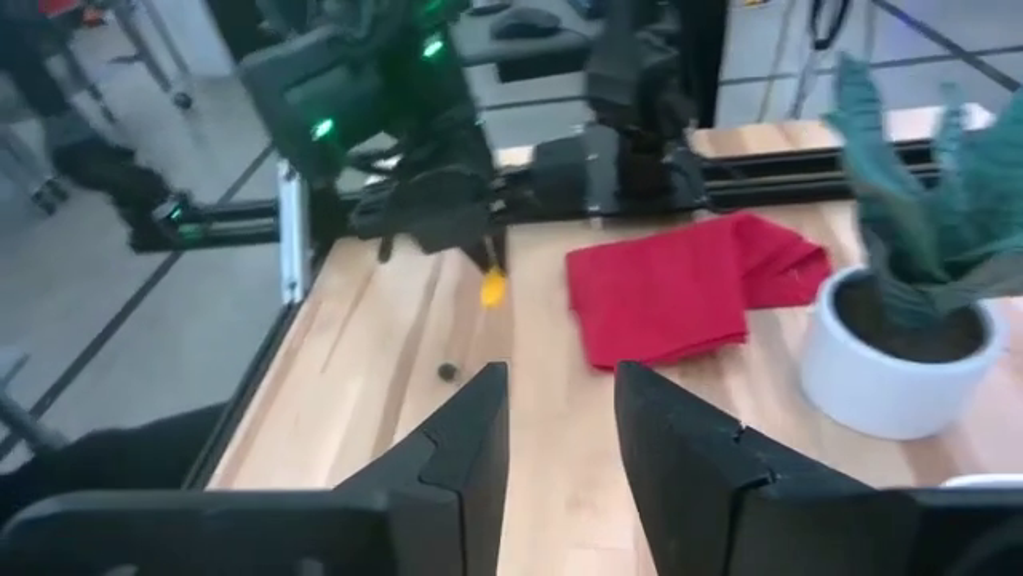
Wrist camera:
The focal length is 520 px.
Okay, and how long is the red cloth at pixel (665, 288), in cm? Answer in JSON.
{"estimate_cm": 22.9}

